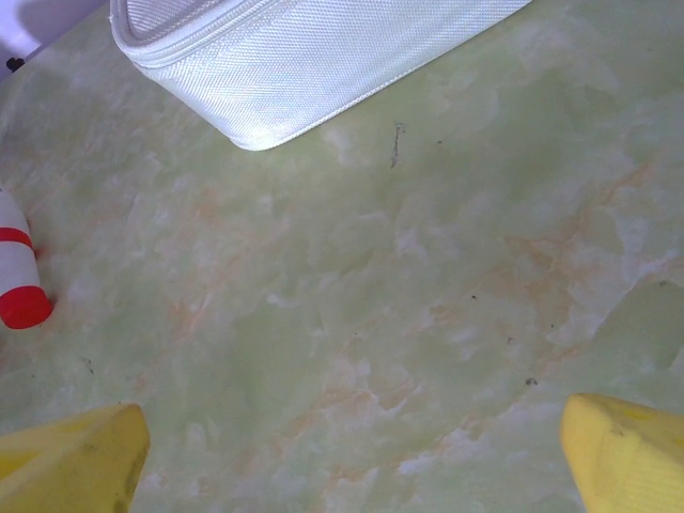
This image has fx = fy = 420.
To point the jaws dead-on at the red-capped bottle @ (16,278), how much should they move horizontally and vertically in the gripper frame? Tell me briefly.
Move the gripper 24.7 cm left and 7.1 cm down.
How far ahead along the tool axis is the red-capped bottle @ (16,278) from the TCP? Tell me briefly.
Approx. 20.3 cm.
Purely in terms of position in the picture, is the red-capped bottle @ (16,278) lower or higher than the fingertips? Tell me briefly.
The red-capped bottle @ (16,278) is higher in the picture.
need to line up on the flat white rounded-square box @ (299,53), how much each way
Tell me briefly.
Move 2.4 cm left and 7.7 cm up.
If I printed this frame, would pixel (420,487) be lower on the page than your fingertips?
Yes.
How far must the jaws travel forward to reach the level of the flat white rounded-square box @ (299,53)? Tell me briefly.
It's 15.3 cm.
